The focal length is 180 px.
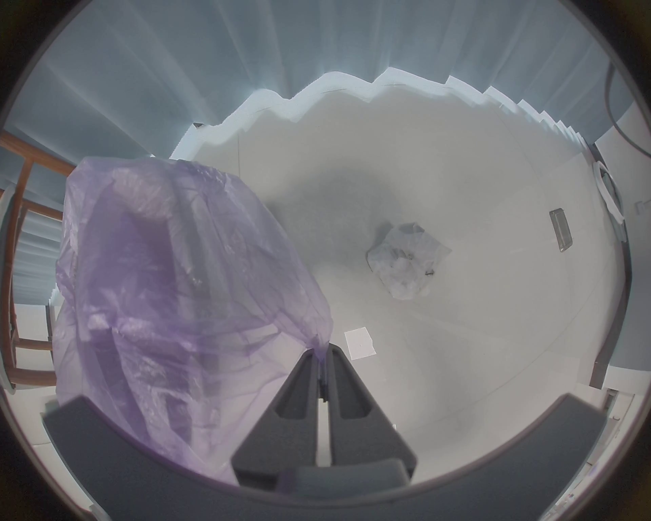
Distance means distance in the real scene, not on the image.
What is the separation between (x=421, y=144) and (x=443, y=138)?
0.240ft

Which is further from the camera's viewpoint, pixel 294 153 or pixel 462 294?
pixel 294 153

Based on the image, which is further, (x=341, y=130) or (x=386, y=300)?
(x=341, y=130)

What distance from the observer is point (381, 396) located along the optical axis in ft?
0.800

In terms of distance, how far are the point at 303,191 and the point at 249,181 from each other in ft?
0.406

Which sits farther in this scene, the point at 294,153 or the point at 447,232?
the point at 294,153

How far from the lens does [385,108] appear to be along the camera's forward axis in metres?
0.334

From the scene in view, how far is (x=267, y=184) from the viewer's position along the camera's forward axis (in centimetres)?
32.7

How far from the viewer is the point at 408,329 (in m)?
0.260

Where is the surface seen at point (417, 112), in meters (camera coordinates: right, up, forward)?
(0.235, 0.369, 0.325)

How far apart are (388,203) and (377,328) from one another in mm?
216

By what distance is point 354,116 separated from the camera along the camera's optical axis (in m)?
0.336

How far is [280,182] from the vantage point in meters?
0.324

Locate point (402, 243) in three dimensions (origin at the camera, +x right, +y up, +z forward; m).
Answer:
(0.104, 0.023, 0.220)

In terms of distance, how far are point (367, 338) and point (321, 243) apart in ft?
0.572

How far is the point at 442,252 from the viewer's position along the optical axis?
0.179m

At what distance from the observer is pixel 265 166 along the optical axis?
335 millimetres

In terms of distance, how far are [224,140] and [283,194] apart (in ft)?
0.860

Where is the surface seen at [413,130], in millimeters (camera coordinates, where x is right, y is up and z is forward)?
(205, 295, 317)

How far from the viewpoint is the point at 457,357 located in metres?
0.240

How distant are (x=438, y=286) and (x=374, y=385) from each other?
19.9 cm
